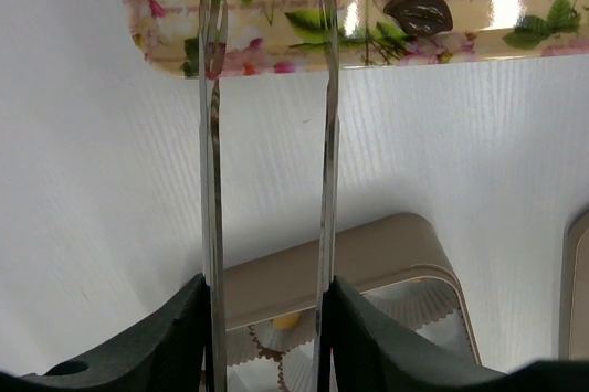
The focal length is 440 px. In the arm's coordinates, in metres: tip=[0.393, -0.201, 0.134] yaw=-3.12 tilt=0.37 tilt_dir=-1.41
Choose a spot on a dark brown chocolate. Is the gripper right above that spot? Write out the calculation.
Dark brown chocolate: pixel (422, 14)
Spot straight below the gripper: (280, 164)
Error right in the picture: about 0.065 m
Error up in the picture: about 0.080 m
Picture right, in the arm's axes = (cos(yaw), sin(yaw)) = (cos(-3.12), sin(-3.12)) = (-1.000, -0.022)
Picture up, in the arm's axes = (-sin(yaw), cos(yaw)) = (0.022, -1.000)
Move = error right * picture right + error up * picture up = 0.065 * (-1.000, -0.022) + 0.080 * (0.022, -1.000) = (-0.063, -0.081) m
Goal = tip + move = (0.393, -0.201) + (-0.063, -0.081) = (0.330, -0.282) m
Length of the move = sqrt((-0.063)^2 + (-0.081)^2) = 0.103 m
Lined up (within 0.02 m)? 0.103 >= 0.02, so no
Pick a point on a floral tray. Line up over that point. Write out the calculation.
Floral tray: pixel (513, 11)
Spot straight below the gripper: (280, 164)
Error right in the picture: about 0.109 m
Error up in the picture: about 0.082 m
Picture right, in the arm's axes = (cos(yaw), sin(yaw)) = (cos(-3.12), sin(-3.12)) = (-1.000, -0.022)
Picture up, in the arm's axes = (-sin(yaw), cos(yaw)) = (0.022, -1.000)
Move = error right * picture right + error up * picture up = 0.109 * (-1.000, -0.022) + 0.082 * (0.022, -1.000) = (-0.107, -0.084) m
Goal = tip + move = (0.393, -0.201) + (-0.107, -0.084) = (0.286, -0.285) m
Length of the move = sqrt((-0.107)^2 + (-0.084)^2) = 0.136 m
Lined up already (within 0.02 m)? 0.136 >= 0.02, so no
